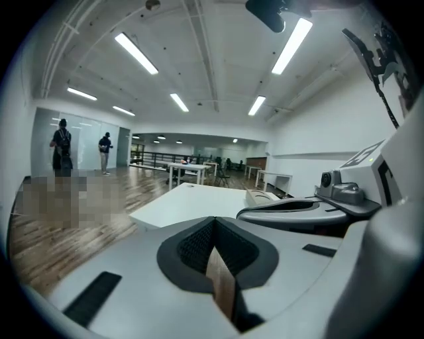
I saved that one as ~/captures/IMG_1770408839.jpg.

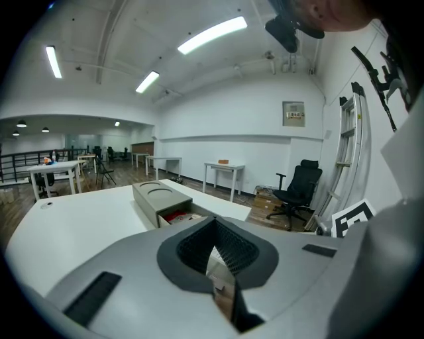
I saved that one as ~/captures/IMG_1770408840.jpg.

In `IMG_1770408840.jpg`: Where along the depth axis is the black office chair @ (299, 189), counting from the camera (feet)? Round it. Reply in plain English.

The camera is separated from the black office chair @ (299, 189) by 5 ft.

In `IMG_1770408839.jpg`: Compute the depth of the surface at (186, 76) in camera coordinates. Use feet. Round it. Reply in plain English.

The depth at the surface at (186, 76) is 8 ft.

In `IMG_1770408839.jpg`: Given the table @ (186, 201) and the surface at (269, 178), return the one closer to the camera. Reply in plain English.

Of the surface at (269, 178) and the table @ (186, 201), the one nearer the lens is the table @ (186, 201).

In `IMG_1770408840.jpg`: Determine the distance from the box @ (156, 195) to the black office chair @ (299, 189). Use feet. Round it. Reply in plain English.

The actual distance between the box @ (156, 195) and the black office chair @ (299, 189) is close to 7 ft.

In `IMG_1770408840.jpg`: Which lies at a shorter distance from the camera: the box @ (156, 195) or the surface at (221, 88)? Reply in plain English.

Between the surface at (221, 88) and the box @ (156, 195), the nearer to the camera turns out to be the box @ (156, 195).

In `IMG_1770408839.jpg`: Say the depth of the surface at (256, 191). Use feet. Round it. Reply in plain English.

The distance between the lens and the surface at (256, 191) is 2 ft.

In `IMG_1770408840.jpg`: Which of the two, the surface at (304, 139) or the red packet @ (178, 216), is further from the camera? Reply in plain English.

Of the pair the surface at (304, 139) and the red packet @ (178, 216), the one farther out is the surface at (304, 139).

